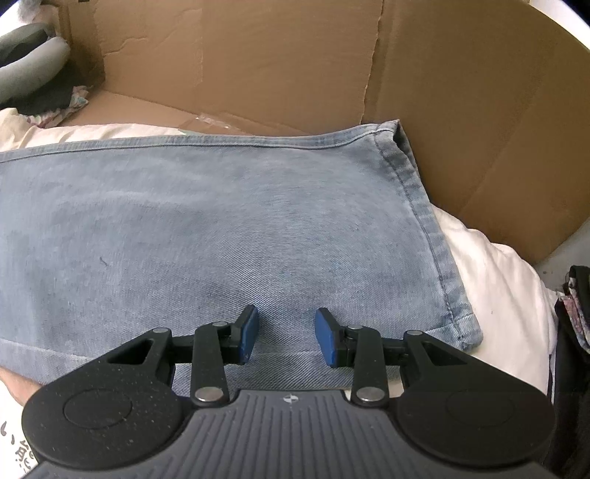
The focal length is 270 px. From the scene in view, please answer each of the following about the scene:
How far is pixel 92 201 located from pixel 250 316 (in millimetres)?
162

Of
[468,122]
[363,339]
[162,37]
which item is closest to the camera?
[363,339]

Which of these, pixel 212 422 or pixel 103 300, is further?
pixel 103 300

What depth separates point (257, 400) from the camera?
0.058 m

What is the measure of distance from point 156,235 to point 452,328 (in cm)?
20.2

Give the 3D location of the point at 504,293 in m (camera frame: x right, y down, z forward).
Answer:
(0.161, 0.031, 0.163)

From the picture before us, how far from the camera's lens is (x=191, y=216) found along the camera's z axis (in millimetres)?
181

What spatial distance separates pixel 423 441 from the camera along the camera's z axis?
0.135 ft

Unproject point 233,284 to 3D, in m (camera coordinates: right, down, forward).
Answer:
(-0.035, 0.018, 0.158)

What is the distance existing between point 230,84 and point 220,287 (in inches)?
9.04

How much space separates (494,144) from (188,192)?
0.239 metres

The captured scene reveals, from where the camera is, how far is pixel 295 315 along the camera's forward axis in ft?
0.506

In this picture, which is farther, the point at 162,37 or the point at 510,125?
the point at 162,37

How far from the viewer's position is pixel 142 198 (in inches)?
7.18

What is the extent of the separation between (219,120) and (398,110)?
0.208 m

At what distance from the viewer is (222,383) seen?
64 mm

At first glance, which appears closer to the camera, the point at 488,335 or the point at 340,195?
the point at 488,335

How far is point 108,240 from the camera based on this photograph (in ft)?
0.512

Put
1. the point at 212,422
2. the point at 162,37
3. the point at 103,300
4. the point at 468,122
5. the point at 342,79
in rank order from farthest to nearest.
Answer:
the point at 162,37
the point at 342,79
the point at 468,122
the point at 103,300
the point at 212,422

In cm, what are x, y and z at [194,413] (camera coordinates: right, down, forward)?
(-2.2, 3.6, 5.1)

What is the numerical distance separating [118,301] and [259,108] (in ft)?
0.753

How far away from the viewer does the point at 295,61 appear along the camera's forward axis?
0.204 m

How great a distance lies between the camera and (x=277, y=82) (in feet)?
0.753
